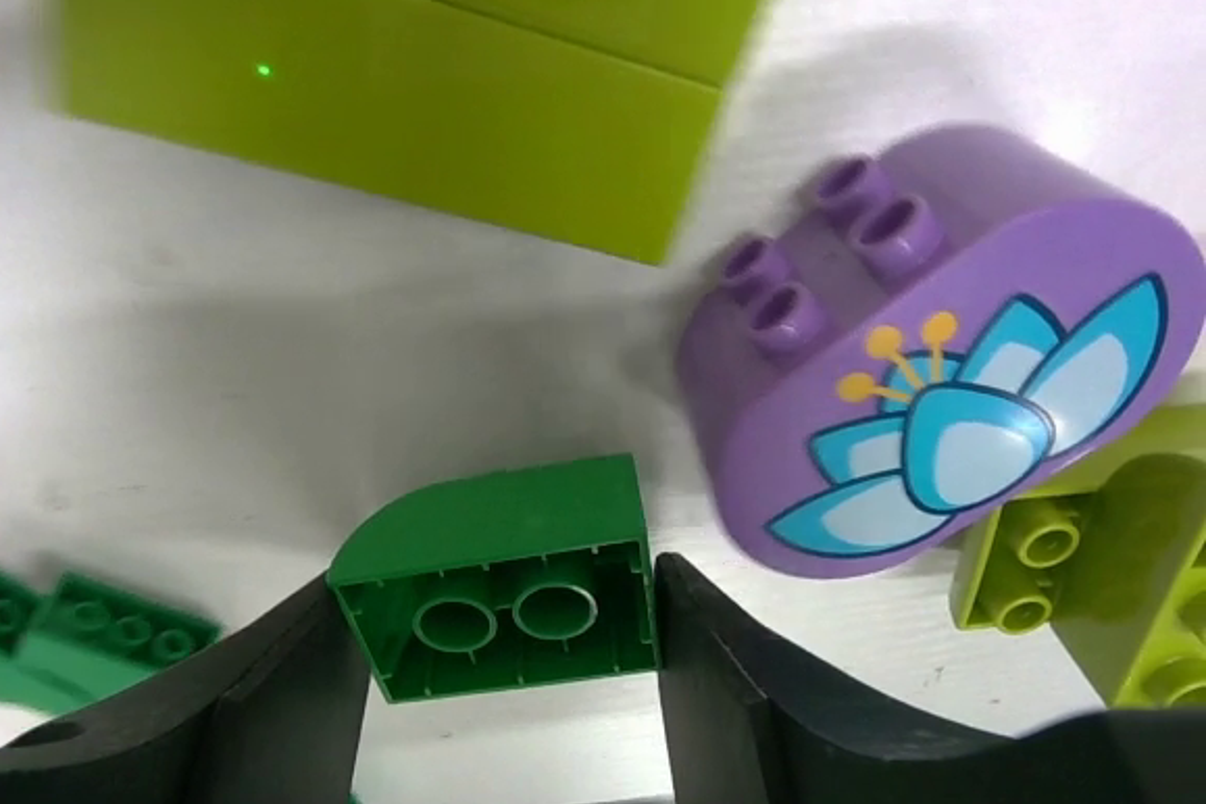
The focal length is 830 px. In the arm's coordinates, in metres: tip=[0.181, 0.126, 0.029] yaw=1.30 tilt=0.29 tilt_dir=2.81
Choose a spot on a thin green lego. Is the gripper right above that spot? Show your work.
Thin green lego: pixel (505, 580)
Going straight down, the gripper lands at: (514, 572)
Error right in the image: about -0.001 m
Error up in the image: about 0.010 m
Image right, in the arm's axes = (cos(yaw), sin(yaw)) = (cos(1.30), sin(1.30)) = (0.267, 0.964)
Image up, in the arm's axes = (-sin(yaw), cos(yaw)) = (-0.964, 0.267)
Move = error right * image right + error up * image up = -0.001 * (0.267, 0.964) + 0.010 * (-0.964, 0.267) = (-0.010, 0.002) m
Goal = tip + move = (0.181, 0.126) + (-0.010, 0.002) = (0.171, 0.128) m
Distance to move = sqrt((-0.010)^2 + 0.002^2) = 0.010 m
Lined up (within 0.02 m)? 0.010 < 0.02, so yes
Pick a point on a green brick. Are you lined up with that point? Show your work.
Green brick: pixel (103, 638)
Going straight down, the gripper lands at: (514, 572)
Error right in the image: about -0.077 m
Error up in the image: about -0.011 m
Image right, in the arm's axes = (cos(yaw), sin(yaw)) = (cos(1.30), sin(1.30)) = (0.267, 0.964)
Image up, in the arm's axes = (-sin(yaw), cos(yaw)) = (-0.964, 0.267)
Move = error right * image right + error up * image up = -0.077 * (0.267, 0.964) + (-0.011) * (-0.964, 0.267) = (-0.010, -0.077) m
Goal = tip + move = (0.181, 0.126) + (-0.010, -0.077) = (0.171, 0.049) m
Distance to move = sqrt((-0.010)^2 + (-0.077)^2) = 0.078 m
Lined up (within 0.02 m)? 0.078 >= 0.02, so no
